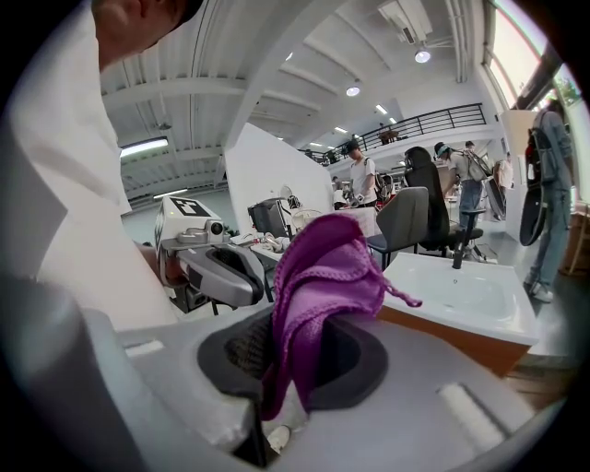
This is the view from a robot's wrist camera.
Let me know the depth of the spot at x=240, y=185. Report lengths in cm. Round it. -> 277 centimetres
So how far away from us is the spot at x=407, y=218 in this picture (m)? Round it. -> 0.78 metres
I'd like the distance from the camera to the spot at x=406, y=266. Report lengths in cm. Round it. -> 57 centimetres
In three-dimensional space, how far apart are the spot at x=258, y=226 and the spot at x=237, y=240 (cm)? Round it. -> 65 centimetres
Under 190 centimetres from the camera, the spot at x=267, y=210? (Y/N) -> N
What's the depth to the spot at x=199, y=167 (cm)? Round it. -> 347 centimetres
